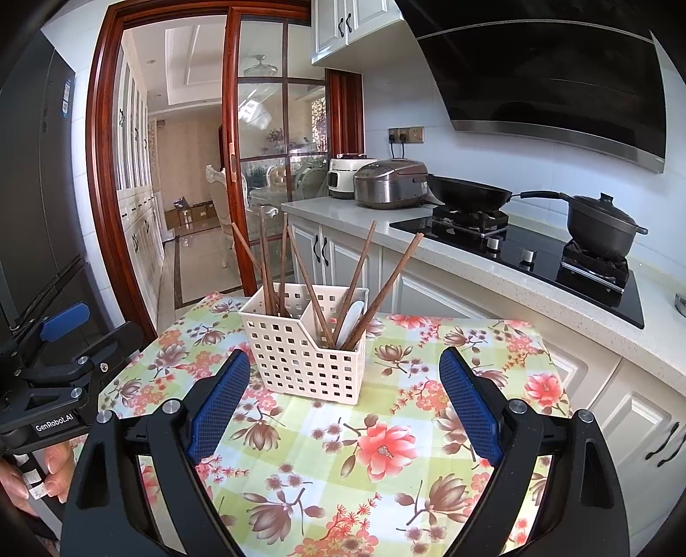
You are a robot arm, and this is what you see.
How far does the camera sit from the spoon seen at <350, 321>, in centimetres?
Roughly 34.5 centimetres.
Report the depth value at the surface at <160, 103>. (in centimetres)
Roughly 276.5 centimetres.
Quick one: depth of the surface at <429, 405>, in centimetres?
Roughly 33.9 centimetres.
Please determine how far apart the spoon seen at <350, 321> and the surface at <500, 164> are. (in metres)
Roughly 1.017 metres.
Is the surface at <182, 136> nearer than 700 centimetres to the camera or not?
Yes.
